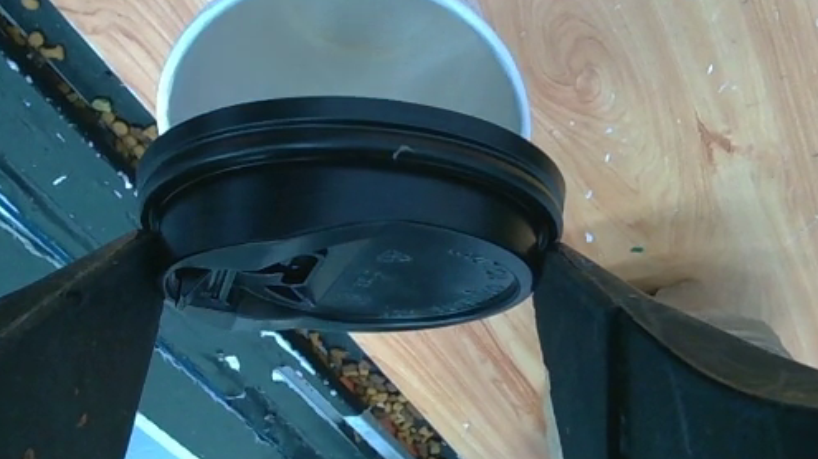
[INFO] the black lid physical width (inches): 3.1
